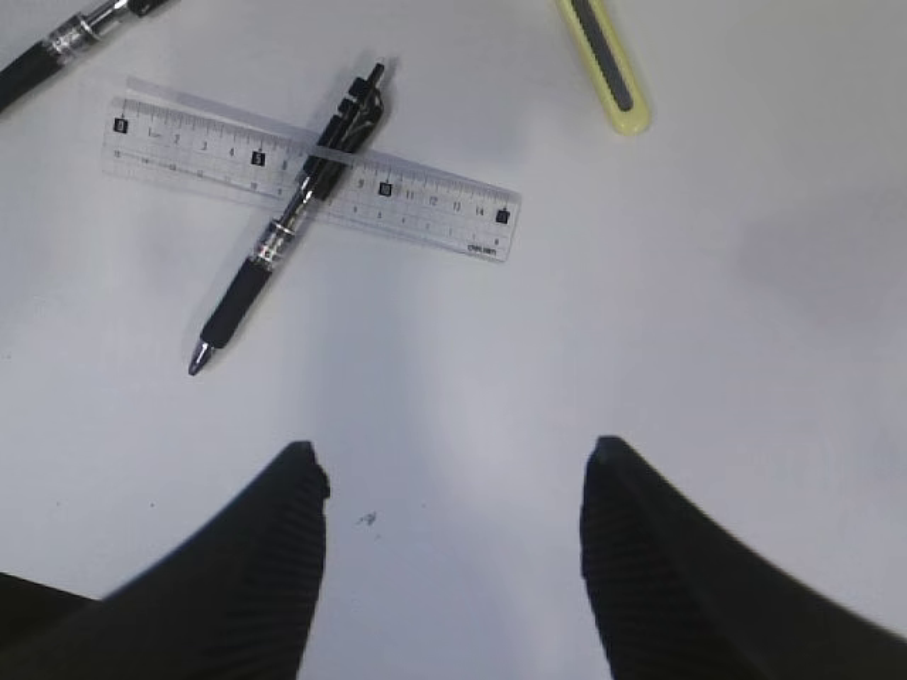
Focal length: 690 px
### If the jaws kept going straight ahead, would they pass within 3 centimeters of the pen at pixel (360, 109)? (yes/no)
no

### Need the left-right offset of the ruler wrt the fingertips. (in cm)
10.6 left

